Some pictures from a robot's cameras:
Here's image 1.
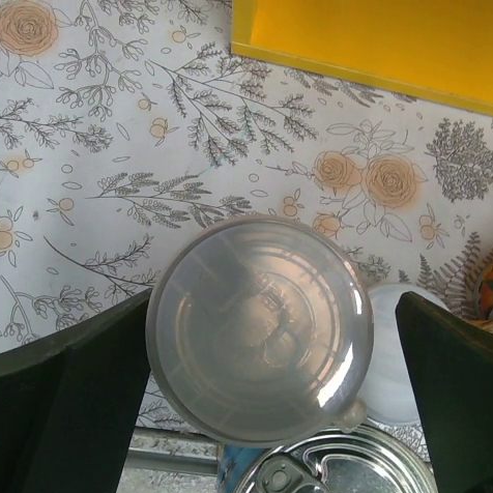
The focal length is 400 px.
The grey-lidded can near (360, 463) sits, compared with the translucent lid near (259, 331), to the right in the photo.
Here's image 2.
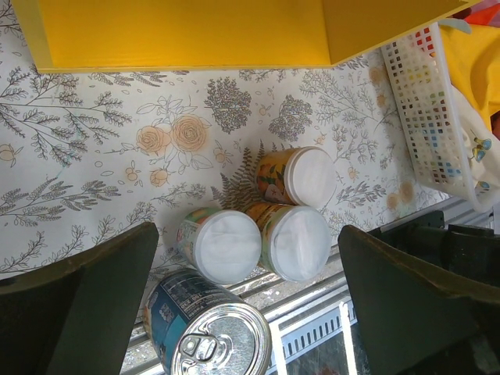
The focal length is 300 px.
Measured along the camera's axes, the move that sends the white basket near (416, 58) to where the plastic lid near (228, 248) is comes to 248 millimetres to the left, 235 millimetres down and 140 millimetres back.
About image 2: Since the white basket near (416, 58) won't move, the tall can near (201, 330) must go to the right in the image to meet it.
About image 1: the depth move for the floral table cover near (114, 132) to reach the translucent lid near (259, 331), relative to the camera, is closer
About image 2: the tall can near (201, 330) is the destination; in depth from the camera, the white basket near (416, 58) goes closer
